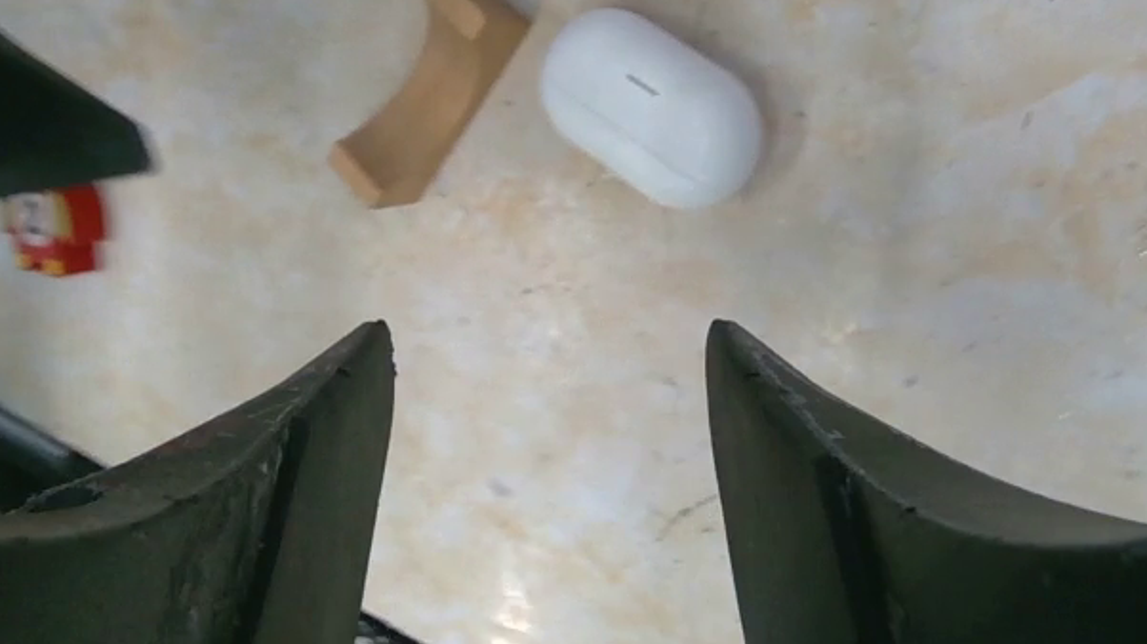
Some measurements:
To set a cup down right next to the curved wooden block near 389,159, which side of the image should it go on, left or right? left
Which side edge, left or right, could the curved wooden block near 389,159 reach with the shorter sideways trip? left
